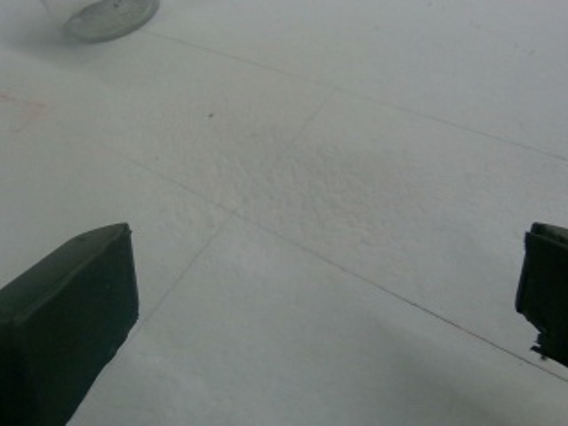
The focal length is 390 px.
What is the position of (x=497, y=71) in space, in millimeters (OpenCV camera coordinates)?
(114, -75, 203)

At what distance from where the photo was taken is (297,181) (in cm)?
17.9

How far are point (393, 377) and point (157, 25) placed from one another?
26.7 cm

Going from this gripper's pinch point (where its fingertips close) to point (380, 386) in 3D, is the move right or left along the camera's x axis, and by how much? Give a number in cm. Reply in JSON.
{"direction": "right", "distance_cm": 2.1}

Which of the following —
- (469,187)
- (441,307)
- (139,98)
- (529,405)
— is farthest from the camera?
(139,98)

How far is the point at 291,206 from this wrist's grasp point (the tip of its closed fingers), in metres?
0.06

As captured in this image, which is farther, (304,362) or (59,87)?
(59,87)

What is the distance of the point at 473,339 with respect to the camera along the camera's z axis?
13.1 cm

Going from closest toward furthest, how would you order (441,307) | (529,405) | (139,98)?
(529,405) < (441,307) < (139,98)

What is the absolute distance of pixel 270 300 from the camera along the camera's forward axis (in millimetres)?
149

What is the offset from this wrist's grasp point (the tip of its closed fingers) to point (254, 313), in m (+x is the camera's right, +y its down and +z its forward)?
(-0.022, 0.032, 0.035)

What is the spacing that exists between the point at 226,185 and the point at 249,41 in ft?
0.38

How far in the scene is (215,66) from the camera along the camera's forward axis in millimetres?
236

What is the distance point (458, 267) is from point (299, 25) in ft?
0.61

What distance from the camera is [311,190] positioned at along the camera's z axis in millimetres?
175

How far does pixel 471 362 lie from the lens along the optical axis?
127 millimetres

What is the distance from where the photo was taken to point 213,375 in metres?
0.14

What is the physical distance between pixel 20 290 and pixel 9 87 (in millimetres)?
249

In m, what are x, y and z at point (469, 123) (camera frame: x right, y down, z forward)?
(0.090, -0.044, 0.185)

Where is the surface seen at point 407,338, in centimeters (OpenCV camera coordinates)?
(4.3, 4.4, 13.5)

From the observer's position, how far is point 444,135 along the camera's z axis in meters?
0.18

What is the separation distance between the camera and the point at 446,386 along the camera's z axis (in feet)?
0.41

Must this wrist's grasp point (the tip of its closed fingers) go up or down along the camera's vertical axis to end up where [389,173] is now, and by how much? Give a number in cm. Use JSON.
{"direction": "up", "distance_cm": 2.5}

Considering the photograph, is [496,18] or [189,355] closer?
[189,355]

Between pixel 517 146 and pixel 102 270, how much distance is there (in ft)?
0.58

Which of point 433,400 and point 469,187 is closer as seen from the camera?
point 433,400

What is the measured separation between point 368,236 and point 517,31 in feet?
0.54
